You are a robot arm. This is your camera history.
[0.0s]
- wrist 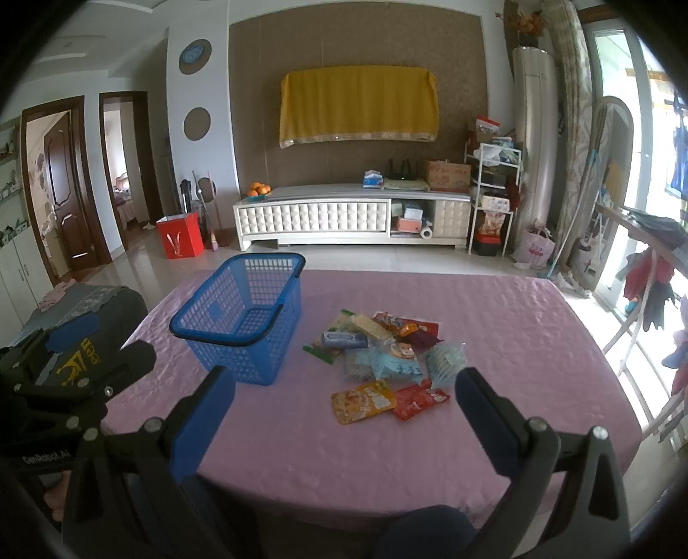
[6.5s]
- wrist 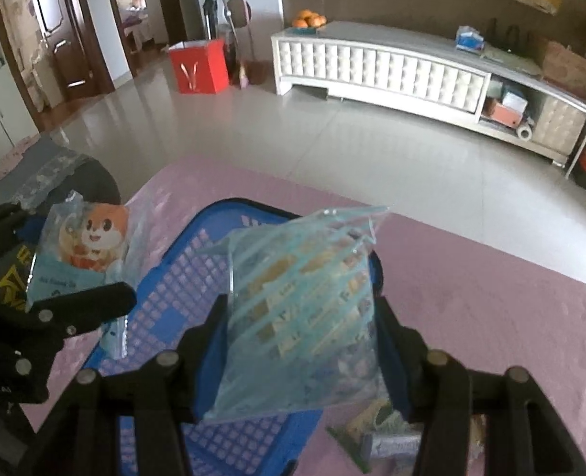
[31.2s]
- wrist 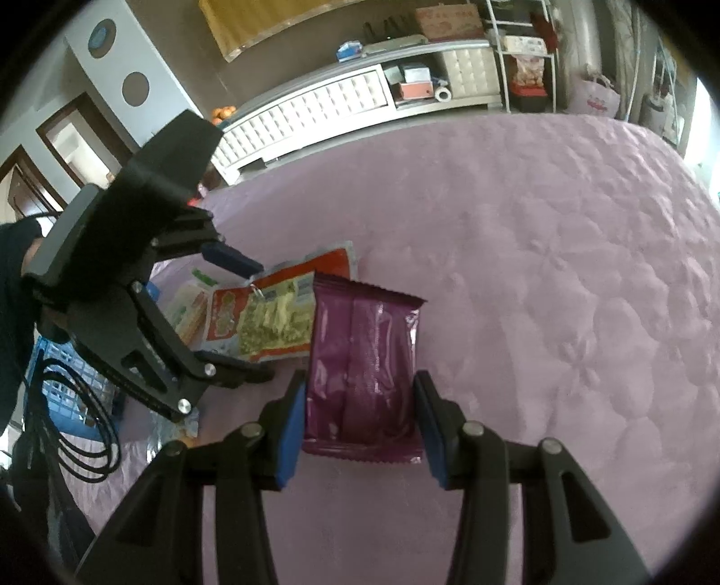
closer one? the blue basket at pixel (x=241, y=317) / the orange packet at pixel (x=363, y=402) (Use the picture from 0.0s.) The orange packet.
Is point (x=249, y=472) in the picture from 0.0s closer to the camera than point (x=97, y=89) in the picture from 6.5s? Yes.
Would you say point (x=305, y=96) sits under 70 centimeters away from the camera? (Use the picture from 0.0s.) No.
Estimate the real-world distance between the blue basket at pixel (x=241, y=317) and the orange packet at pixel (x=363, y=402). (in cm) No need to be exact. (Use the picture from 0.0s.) Roughly 32 centimeters.
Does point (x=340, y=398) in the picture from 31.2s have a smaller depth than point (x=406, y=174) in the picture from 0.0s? Yes.
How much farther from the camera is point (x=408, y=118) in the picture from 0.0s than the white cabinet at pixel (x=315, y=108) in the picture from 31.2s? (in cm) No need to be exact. 41 centimeters.
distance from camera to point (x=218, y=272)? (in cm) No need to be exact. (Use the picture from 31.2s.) Roughly 26 centimeters.
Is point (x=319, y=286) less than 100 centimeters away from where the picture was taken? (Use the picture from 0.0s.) Yes.
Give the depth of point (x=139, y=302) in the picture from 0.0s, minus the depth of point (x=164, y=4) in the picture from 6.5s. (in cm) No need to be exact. -144 centimeters.
